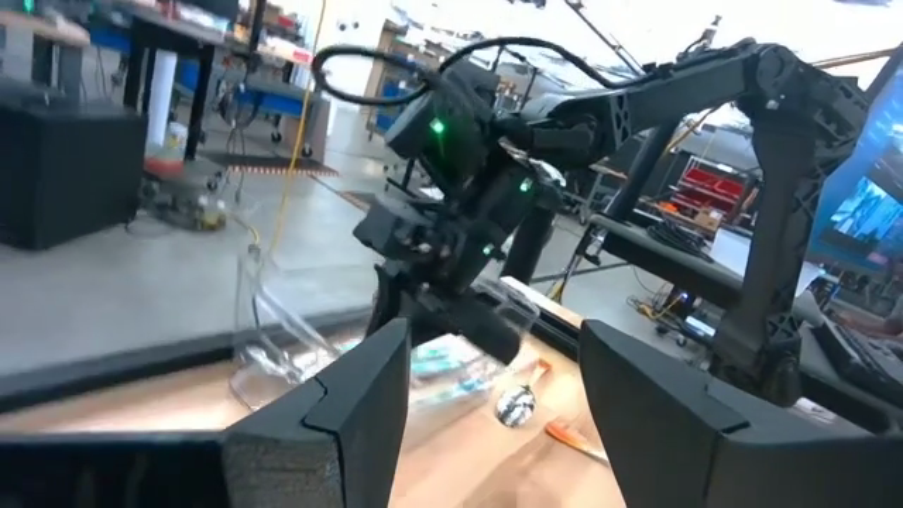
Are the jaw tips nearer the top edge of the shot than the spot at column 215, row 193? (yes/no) No.
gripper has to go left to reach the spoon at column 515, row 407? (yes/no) no
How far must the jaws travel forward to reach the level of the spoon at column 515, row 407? 11.7 in forward.
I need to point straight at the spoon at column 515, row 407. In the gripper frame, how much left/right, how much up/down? 2.0 in right / 9.9 in down.
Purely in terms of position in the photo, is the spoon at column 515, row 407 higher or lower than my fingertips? Lower.
